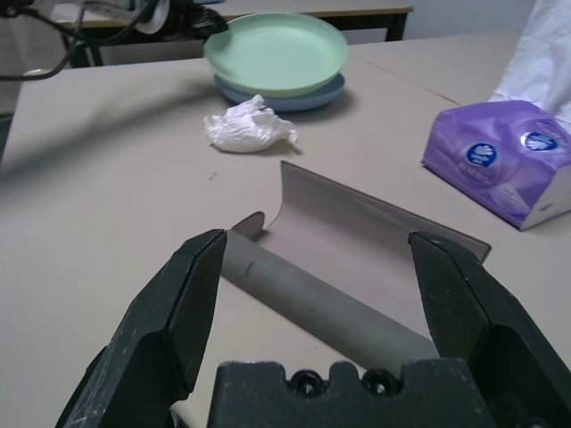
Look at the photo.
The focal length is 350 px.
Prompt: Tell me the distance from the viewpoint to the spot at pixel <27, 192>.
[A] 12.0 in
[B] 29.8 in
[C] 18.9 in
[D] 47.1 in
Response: A

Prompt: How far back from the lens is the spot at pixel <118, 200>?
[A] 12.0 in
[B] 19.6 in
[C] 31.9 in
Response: A

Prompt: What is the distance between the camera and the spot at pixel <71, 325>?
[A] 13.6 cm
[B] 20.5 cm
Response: B

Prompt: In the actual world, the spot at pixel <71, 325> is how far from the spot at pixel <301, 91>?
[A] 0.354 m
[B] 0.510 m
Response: A

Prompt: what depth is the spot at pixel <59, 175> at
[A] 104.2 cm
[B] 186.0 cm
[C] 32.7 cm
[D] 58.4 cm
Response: C

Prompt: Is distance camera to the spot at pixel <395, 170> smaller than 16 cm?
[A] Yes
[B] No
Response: B

